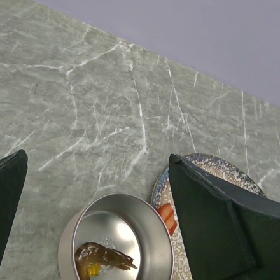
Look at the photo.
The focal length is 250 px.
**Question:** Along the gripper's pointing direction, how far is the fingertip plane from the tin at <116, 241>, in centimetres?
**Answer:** Looking down the gripper's axis, the fingertips are behind the tin at <116, 241> by 0.7 cm.

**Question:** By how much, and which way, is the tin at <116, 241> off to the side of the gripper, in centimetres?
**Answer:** The left/right displacement of the tin at <116, 241> relative to the tool tip is 1.8 cm to the right.

